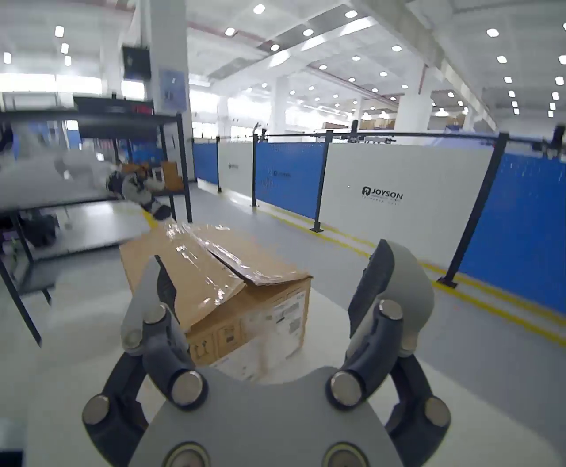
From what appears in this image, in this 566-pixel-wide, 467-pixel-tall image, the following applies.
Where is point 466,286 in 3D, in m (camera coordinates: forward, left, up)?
(1.541, -1.516, -0.403)

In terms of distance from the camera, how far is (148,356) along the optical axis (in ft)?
0.22

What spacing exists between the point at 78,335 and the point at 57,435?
186 millimetres

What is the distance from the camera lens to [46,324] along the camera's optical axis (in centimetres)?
41.5

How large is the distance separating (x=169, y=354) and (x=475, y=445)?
1.484 feet

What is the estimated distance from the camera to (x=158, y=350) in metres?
0.07

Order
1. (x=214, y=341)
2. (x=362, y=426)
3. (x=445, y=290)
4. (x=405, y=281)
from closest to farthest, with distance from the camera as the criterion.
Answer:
(x=362, y=426) < (x=405, y=281) < (x=214, y=341) < (x=445, y=290)

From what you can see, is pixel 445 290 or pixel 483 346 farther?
pixel 445 290

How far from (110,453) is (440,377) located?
1.621ft

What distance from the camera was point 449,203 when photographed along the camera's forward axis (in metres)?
1.42

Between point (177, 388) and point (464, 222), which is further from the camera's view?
point (464, 222)

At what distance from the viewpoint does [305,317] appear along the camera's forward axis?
1.220ft

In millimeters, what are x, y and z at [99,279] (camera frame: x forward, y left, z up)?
(563, 456, -119)

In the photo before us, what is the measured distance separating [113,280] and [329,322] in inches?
21.98

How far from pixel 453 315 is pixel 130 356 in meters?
1.79

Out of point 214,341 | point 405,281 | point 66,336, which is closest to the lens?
point 405,281

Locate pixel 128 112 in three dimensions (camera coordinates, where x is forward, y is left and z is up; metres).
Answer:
(0.833, 0.573, 0.495)

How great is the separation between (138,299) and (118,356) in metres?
0.40

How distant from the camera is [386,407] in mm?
310

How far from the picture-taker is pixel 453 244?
57.18 inches

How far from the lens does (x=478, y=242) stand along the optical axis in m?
1.36

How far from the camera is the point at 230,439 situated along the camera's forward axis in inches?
1.84

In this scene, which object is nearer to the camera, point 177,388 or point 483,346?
point 177,388
